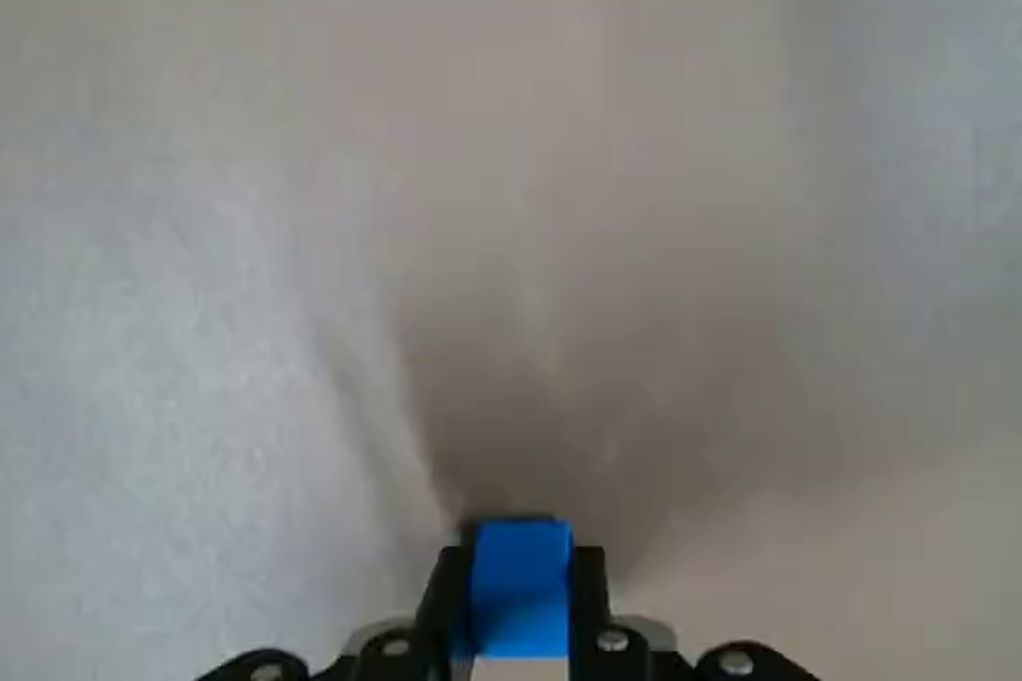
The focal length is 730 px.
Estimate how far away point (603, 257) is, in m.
0.144
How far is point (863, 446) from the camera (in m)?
0.156
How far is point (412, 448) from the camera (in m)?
0.152
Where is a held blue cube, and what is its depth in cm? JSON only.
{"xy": [521, 582], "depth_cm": 13.5}
